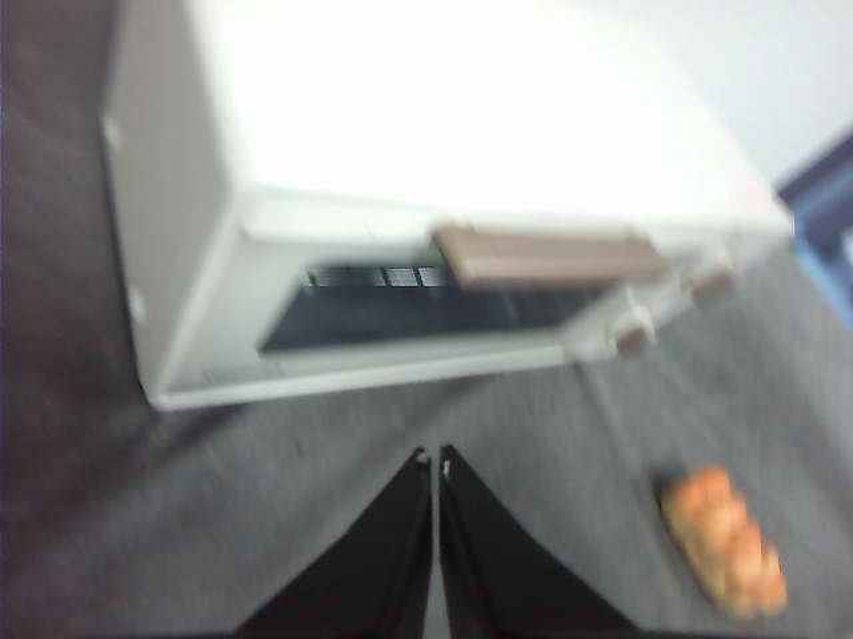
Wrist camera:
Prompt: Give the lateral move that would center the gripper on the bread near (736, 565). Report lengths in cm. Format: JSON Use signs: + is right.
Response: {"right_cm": 21.5}

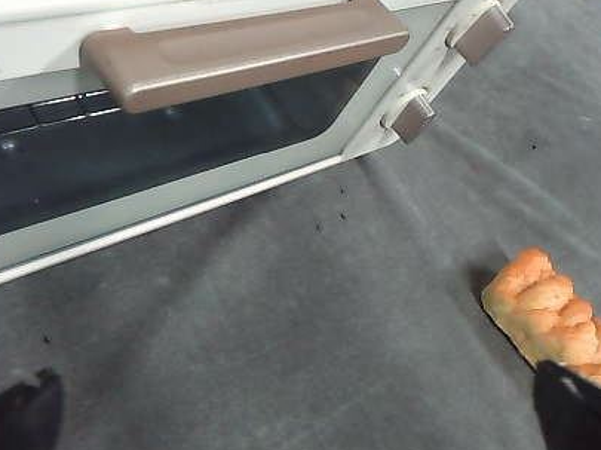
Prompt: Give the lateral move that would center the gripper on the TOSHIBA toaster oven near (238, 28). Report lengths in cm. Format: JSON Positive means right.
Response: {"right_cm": -2.3}

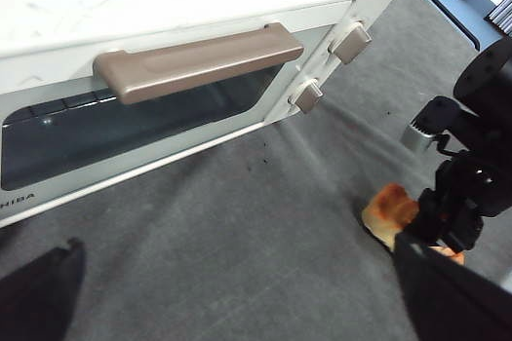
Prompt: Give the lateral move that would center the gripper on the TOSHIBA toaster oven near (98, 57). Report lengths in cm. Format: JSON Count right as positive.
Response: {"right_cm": -7.1}

